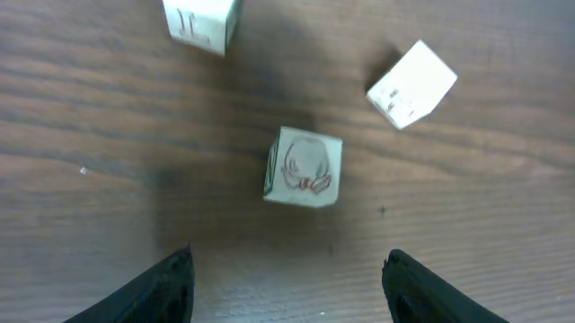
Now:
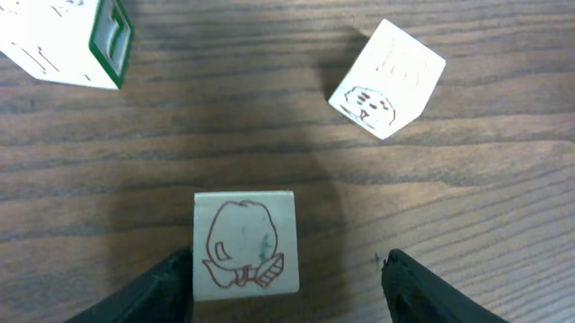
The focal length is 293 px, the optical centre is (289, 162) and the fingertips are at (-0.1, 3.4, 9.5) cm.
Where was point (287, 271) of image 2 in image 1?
[331, 187]
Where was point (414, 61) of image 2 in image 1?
[434, 74]
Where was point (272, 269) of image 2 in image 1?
[322, 183]
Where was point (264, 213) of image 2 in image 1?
[322, 148]
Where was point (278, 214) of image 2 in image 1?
[331, 151]
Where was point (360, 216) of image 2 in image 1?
[375, 178]
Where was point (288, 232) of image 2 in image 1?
[335, 164]
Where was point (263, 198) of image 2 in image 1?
[323, 139]
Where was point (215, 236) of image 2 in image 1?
[290, 155]
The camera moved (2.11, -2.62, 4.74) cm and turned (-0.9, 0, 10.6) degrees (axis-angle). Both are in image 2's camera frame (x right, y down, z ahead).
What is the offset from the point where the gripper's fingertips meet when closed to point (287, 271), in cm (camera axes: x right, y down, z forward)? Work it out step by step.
Same point in image 1: (331, 187)
Lens distortion: small
Without the rotation = (331, 187) rotated by (0.9, 0, -10.6) degrees = (334, 174)
Parallax in y = 174 - 271 = -97 px
Pixels from centre = 174 - 162 = 12 px
Depth = (focal length × move down - pixels from centre × move ahead) / parallax = (293 × (-2.62) - 12 × 4.74) / (-97) = (-767.66 - 56.88) / (-97) = -824.54 / (-97) = 8.5 cm
Right of the camera = (x - centre x) × depth / focal length = (287 - 289) × 8.5 / 293 = -0.1 cm
Down from the camera = (y - centre y) × depth / focal length = (271 - 162) × 8.5 / 293 = 3.2 cm
Offset = (right, down, depth) - fingertips = (-0.1, 3.2, 8.5) - (-0.1, 3.4, 9.5) = (0.0, -0.2, -1.0) cm
Between the fingers? yes
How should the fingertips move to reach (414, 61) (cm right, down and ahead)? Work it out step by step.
Same point in image 1: (434, 74)
Lens distortion: small, but the shift is too small to rely on once the turn is undone
Depth by eye ≈ 11.2 cm
Right of the camera = (x - centre x) × depth / focal length = (414 - 289) × 11.2 / 293 = 4.8 cm
Down from the camera = (y - centre y) × depth / focal length = (61 - 162) × 11.2 / 293 = -3.9 cm
Offset = (right, down, depth) - fingertips = (4.8, -3.9, 11.2) - (-0.1, 3.4, 9.5) = (4.9, -7.3, 1.7) cm
Between the fingers? no
